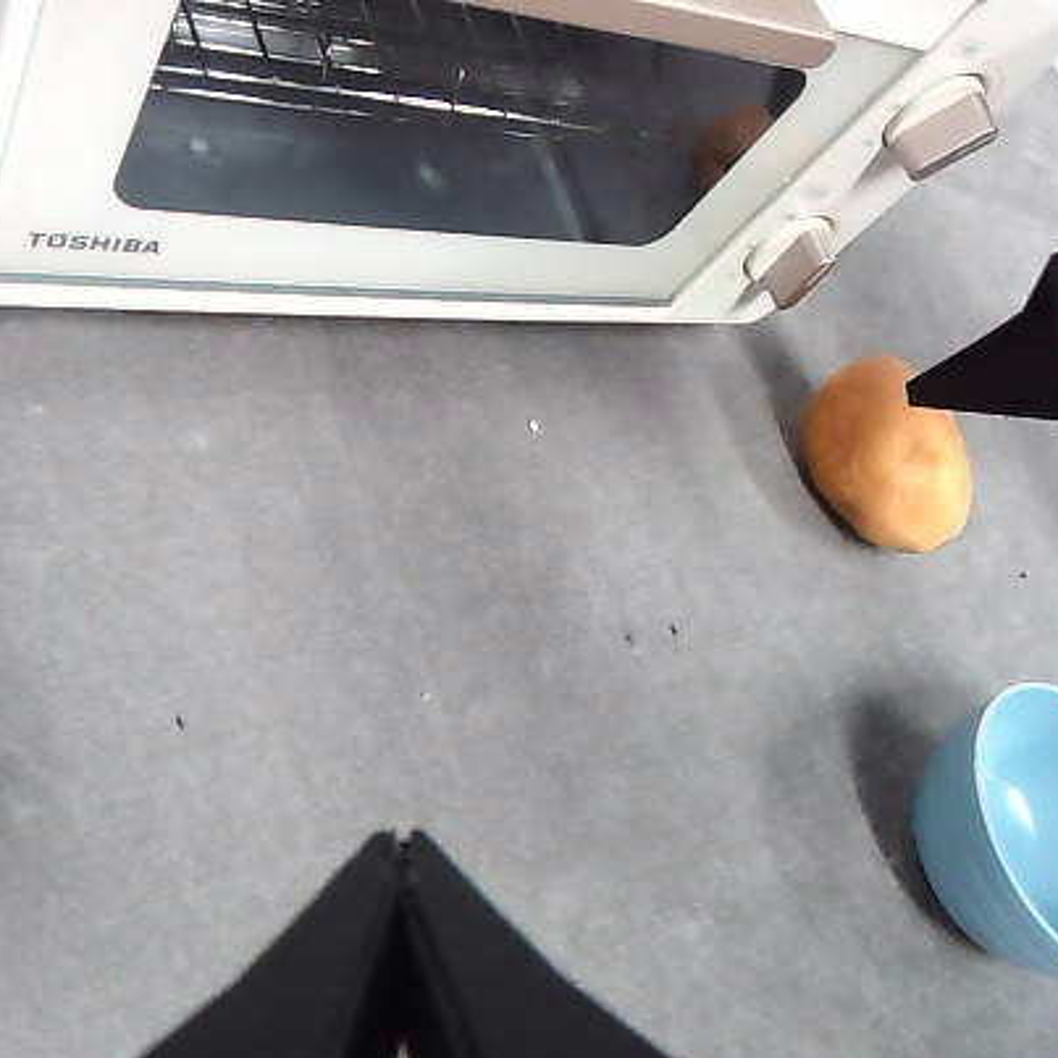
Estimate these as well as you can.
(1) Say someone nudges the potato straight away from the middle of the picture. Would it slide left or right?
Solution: right
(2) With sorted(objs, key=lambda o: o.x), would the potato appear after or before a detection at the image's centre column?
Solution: after
